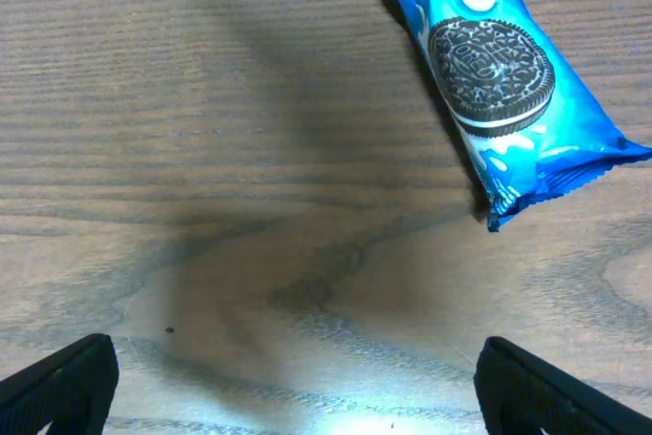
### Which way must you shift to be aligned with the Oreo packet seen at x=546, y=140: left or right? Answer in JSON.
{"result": "right"}

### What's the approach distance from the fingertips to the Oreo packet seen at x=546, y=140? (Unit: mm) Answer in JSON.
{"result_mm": 56}

